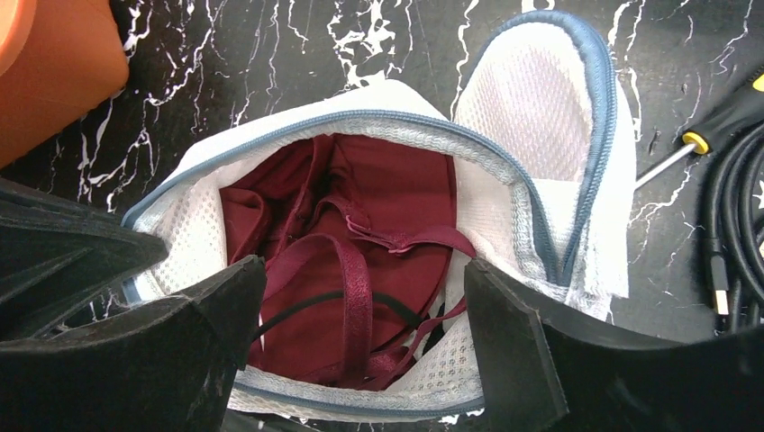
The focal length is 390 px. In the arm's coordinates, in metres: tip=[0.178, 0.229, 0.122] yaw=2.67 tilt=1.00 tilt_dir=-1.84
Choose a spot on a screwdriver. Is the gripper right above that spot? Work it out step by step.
Screwdriver: pixel (739, 112)
Where the gripper would land: (418, 262)
Gap right in the image ≈ 0.171 m
Gap up in the image ≈ 0.076 m
Image right, in the arm's axes = (cos(yaw), sin(yaw)) = (cos(2.67), sin(2.67)) = (-0.891, 0.454)
Image up, in the arm's axes = (-sin(yaw), cos(yaw)) = (-0.454, -0.891)
Move = gap right × image right + gap up × image up = 0.171 × (-0.891, 0.454) + 0.076 × (-0.454, -0.891) = (-0.187, 0.010) m
Target = tip + move = (0.178, 0.229) + (-0.187, 0.010) = (-0.009, 0.239) m
Length of the move = √((-0.187)² + 0.010²) = 0.187 m
Lined up (within 0.02 m)? 0.187 ≥ 0.02, so no
